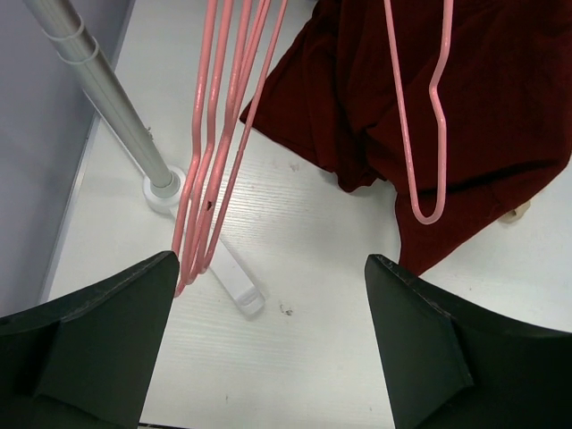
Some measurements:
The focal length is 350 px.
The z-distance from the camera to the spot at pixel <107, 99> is 0.237 meters.
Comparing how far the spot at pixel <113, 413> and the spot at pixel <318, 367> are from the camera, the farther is the spot at pixel <318, 367>.
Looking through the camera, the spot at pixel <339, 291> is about 0.429 meters away.
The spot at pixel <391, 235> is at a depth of 0.450 meters.
